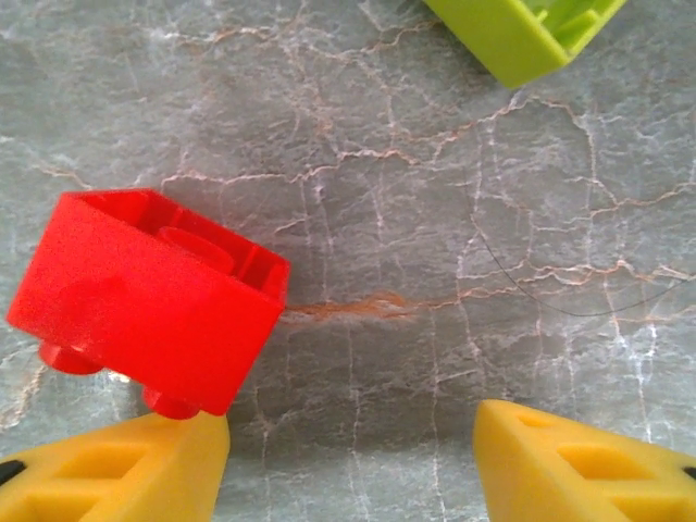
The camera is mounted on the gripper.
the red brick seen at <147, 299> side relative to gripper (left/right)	Left
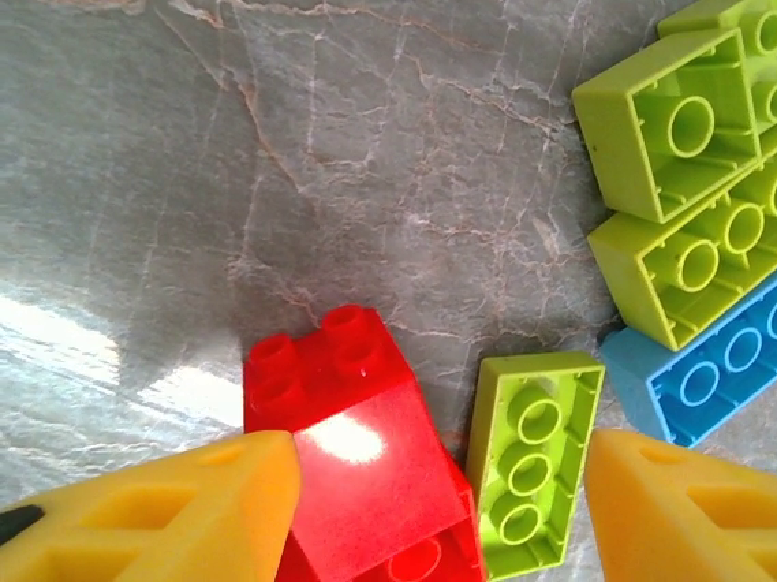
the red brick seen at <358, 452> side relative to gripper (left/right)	Left
